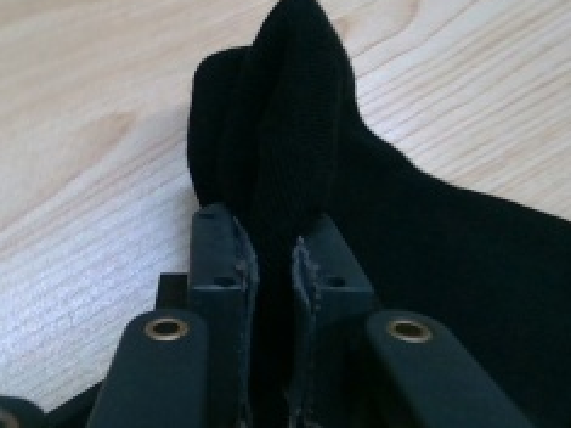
1. Is the surface at (176, 37) in excess of 11 cm from the lens? Yes or no?
Yes
2. How much more distant than the surface at (232, 271) is the surface at (81, 190)?
5.2 cm
3. Estimate the camera's range to the surface at (137, 246).
12.8 cm
4. What depth does the camera see the surface at (472, 378) at?
6.5 cm
5. From where this photo was taken, how far away is the surface at (387, 278)?
12.1 cm
6. Is the surface at (195, 20) out past 8 cm from the camera? Yes or no?
Yes
7. What is the direct line distance between the surface at (232, 271) and the surface at (387, 278)?
5.1 cm
